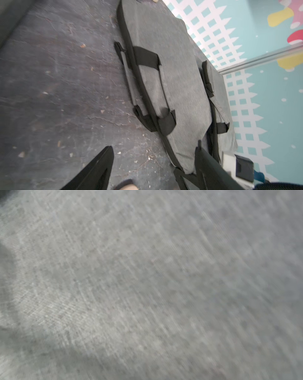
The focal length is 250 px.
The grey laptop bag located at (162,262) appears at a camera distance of 0.086m.
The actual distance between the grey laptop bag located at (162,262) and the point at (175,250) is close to 0.005m.
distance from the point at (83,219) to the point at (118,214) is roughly 0.015m
